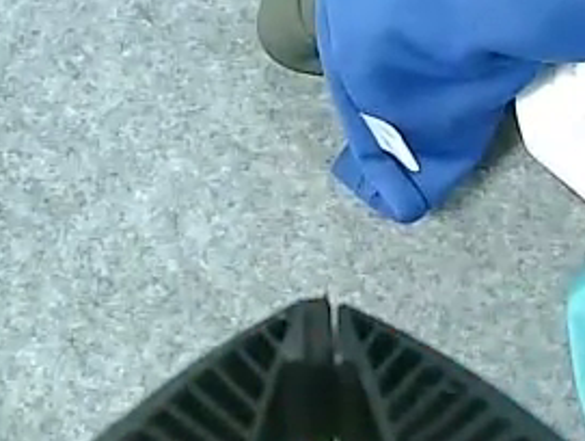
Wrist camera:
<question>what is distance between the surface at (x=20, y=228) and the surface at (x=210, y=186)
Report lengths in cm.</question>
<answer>6 centimetres</answer>
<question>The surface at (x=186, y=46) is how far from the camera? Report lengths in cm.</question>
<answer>31 centimetres</answer>
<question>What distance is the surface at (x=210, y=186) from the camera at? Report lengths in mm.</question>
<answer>303 millimetres</answer>
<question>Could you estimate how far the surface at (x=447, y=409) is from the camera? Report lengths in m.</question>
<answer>0.11 metres</answer>
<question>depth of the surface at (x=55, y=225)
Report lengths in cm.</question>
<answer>31 centimetres</answer>
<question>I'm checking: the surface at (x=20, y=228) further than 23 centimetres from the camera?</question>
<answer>yes</answer>
